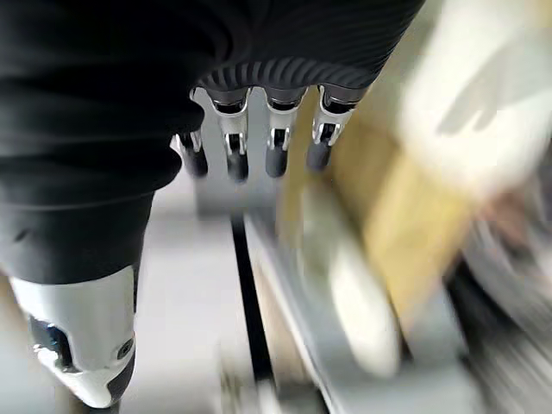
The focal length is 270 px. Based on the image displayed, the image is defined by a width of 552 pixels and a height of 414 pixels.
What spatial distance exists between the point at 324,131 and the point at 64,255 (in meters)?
0.129

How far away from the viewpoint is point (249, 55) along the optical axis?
0.068 m

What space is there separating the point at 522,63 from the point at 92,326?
253 millimetres

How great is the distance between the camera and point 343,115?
12.7 cm

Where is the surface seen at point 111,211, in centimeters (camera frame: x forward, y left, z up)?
(6.2, 3.4, 0.2)

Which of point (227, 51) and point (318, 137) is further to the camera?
point (318, 137)

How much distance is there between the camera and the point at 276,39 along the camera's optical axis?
0.064 m

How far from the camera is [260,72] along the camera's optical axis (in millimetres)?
77

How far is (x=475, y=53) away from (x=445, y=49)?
0.060 feet

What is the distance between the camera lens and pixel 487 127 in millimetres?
186

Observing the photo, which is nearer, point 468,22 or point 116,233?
point 116,233

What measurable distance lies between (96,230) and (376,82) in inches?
9.48

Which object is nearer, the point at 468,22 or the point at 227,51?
the point at 227,51

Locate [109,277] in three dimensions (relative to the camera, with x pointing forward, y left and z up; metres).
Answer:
(0.069, 0.039, -0.015)

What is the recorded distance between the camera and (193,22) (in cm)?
5.0

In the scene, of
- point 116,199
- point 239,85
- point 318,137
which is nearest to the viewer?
point 116,199

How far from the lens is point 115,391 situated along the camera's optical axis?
0.279 feet

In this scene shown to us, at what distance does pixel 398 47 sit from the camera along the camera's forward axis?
0.205 m

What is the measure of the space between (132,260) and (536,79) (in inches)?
9.50

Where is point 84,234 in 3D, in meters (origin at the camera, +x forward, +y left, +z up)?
(0.060, 0.039, -0.003)

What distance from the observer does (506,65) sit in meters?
0.168

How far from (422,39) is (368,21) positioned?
176 mm

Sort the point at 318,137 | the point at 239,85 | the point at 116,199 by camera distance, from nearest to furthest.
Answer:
the point at 116,199, the point at 239,85, the point at 318,137
